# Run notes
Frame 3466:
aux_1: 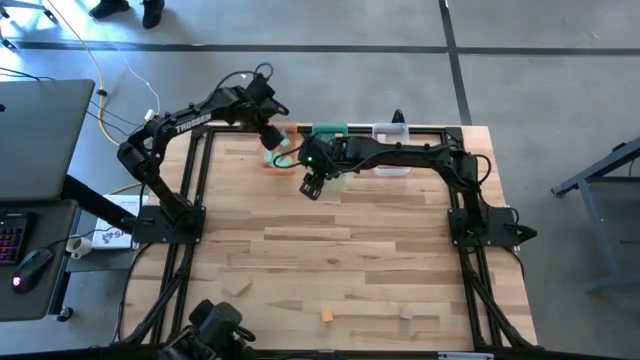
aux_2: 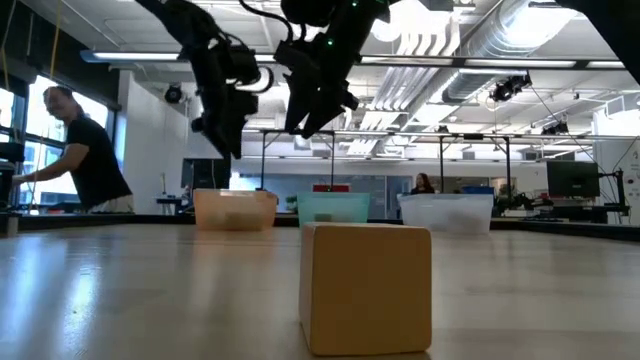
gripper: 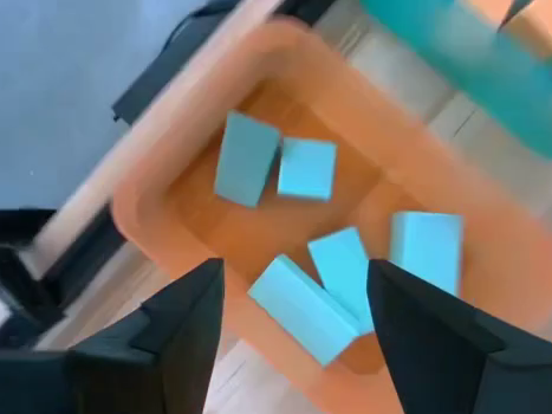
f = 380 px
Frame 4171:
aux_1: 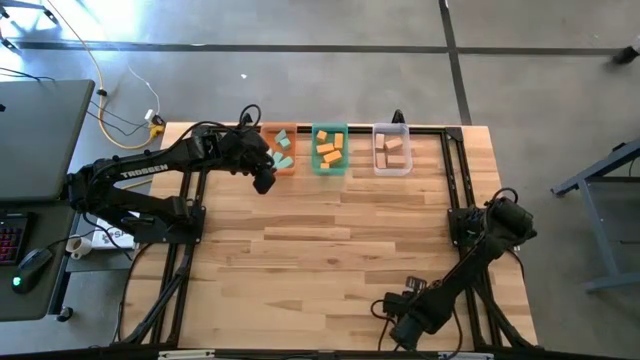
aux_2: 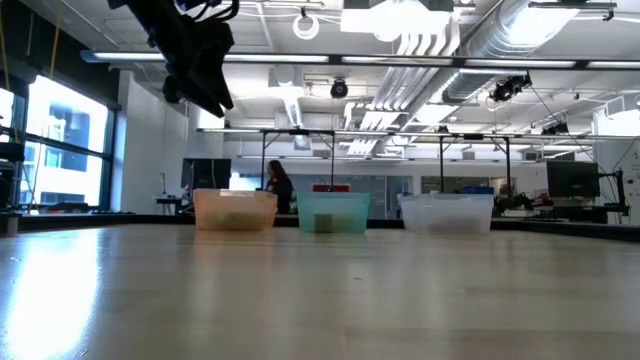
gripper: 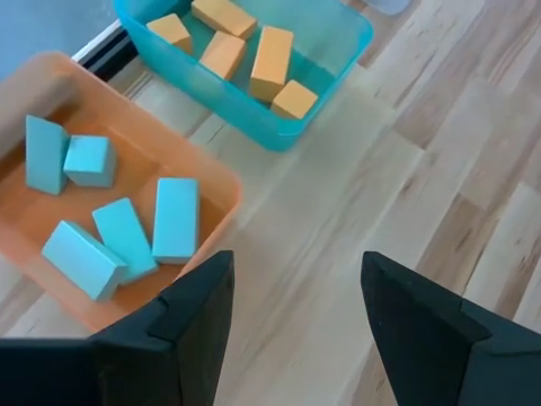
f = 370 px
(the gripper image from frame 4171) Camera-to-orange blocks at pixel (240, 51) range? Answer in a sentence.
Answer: The orange blocks at pixel (240, 51) have a depth from the camera of 0.340 m.
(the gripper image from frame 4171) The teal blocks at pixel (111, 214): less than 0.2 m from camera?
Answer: no
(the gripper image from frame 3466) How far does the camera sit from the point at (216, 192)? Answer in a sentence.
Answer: The point at (216, 192) appears at a camera distance of 0.232 m.
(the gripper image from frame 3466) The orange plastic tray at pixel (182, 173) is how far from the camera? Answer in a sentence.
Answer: The orange plastic tray at pixel (182, 173) is at a depth of 0.237 m.
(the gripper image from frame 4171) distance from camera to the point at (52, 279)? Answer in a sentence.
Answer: The distance between the camera and the point at (52, 279) comes out to 0.238 m.
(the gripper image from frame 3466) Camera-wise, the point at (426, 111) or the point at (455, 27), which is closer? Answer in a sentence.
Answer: From the camera's viewpoint, the closer of the point at (426, 111) and the point at (455, 27) is the point at (455, 27).
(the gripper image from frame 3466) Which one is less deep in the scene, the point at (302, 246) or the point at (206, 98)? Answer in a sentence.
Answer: Depth-wise, of the point at (302, 246) and the point at (206, 98), the nearer is the point at (206, 98).
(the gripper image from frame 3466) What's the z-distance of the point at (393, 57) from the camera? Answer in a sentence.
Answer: The picture puts the point at (393, 57) at a depth of 0.241 m.
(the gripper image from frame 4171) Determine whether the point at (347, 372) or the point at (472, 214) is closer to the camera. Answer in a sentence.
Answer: Between the point at (347, 372) and the point at (472, 214), the one that comes first in depth is the point at (347, 372).
